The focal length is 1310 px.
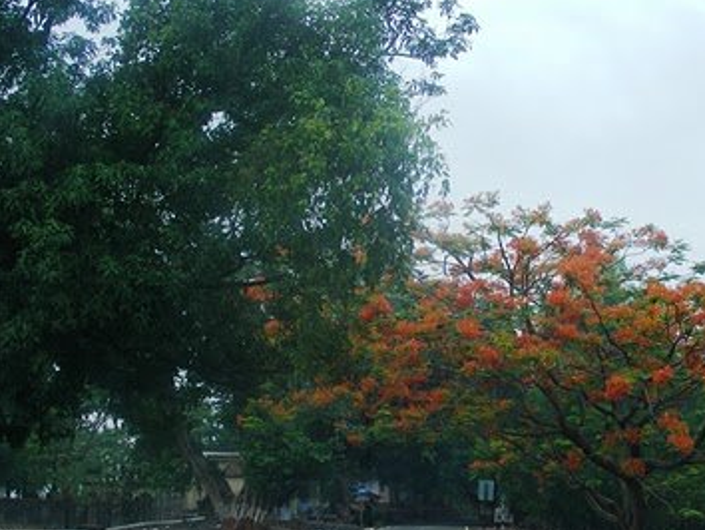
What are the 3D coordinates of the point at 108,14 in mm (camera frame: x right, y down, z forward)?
(-3555, -3653, 19571)

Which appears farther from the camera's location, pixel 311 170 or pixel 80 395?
pixel 80 395

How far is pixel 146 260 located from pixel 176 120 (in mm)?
1994

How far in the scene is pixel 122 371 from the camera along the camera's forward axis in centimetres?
2096

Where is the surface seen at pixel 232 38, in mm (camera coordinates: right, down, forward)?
(-1664, -3136, 18446)

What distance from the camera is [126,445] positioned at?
240ft

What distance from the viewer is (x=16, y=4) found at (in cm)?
1888

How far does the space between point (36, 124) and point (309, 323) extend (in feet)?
16.2

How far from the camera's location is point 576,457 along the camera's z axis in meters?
25.3

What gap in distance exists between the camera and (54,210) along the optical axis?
16.8 meters

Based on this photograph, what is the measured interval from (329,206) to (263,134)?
1.37 m

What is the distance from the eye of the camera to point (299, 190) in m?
17.1

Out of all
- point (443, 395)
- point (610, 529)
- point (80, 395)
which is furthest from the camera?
point (610, 529)

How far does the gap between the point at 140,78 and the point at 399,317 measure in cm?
823

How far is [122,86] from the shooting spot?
1811 centimetres

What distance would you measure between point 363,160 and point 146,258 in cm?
315

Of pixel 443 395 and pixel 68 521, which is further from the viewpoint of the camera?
pixel 68 521

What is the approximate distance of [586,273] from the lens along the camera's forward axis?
852 inches

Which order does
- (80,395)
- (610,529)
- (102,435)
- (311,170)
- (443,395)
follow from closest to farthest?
1. (311,170)
2. (80,395)
3. (443,395)
4. (610,529)
5. (102,435)

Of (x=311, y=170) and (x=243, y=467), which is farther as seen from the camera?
(x=243, y=467)

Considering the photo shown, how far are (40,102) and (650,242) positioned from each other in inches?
473

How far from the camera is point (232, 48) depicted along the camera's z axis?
727 inches

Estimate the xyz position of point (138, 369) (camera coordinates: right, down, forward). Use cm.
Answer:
(-339, 167, 2115)
